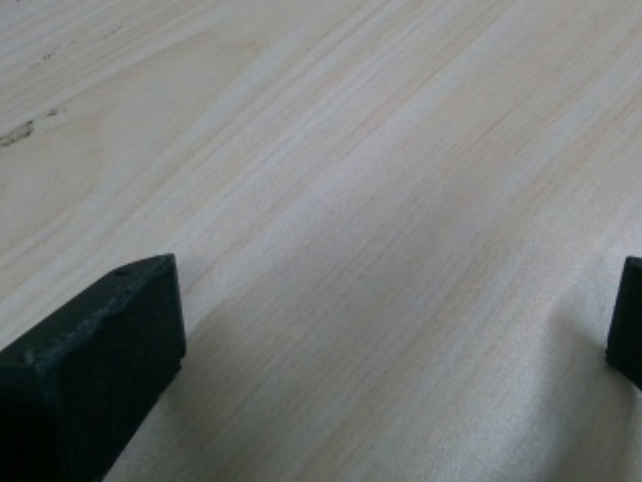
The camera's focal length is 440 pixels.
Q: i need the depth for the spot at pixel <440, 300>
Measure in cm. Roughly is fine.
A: Roughly 11 centimeters from the viewpoint.
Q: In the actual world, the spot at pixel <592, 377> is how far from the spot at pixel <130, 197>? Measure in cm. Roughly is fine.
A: Best guess: 12 centimeters.
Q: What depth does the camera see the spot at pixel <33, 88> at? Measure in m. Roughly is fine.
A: Its depth is about 0.14 meters.
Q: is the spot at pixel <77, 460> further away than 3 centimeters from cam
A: Yes
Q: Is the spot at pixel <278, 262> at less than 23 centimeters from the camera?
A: Yes
